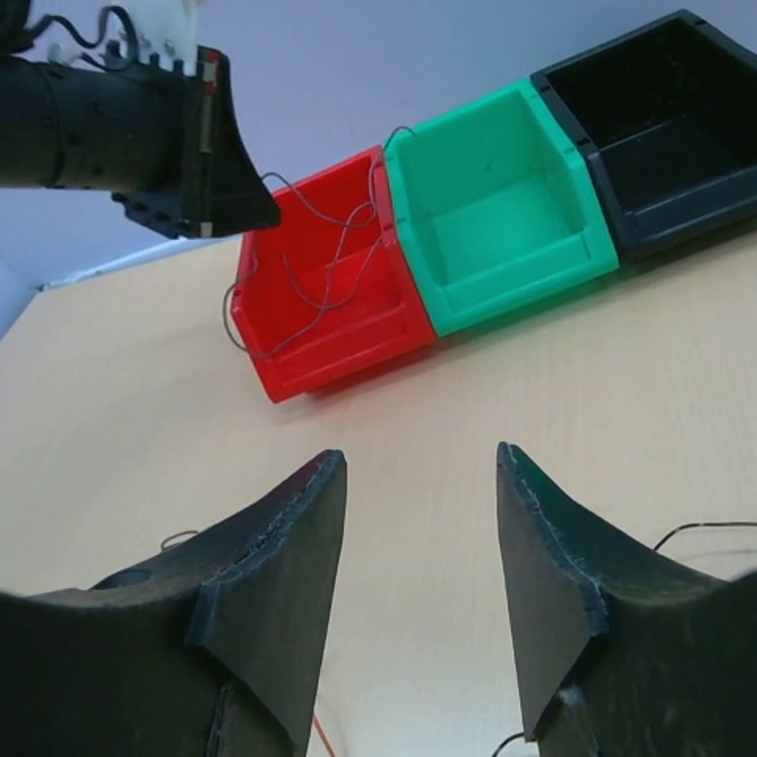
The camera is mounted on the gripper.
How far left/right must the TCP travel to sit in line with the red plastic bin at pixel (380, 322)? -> 1.3 inches left
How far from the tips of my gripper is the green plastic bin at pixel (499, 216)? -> ~15.1 inches
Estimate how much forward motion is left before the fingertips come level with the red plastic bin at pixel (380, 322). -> ~8.1 inches
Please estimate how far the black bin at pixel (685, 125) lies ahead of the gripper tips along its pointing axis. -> ~15.2 inches
